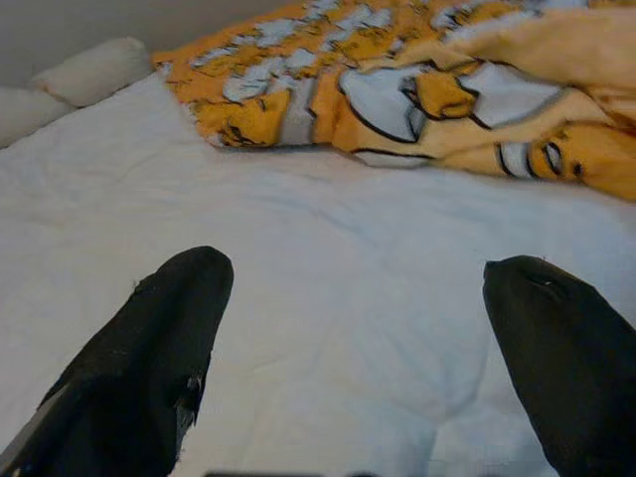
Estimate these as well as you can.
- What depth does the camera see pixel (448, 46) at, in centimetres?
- around 49.2 centimetres
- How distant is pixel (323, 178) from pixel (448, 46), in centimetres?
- around 22.1 centimetres
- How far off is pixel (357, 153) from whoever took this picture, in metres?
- around 0.474 metres
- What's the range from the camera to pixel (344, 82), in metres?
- around 0.470 metres
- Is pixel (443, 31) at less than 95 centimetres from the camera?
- yes
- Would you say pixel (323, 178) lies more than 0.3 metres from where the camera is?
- yes
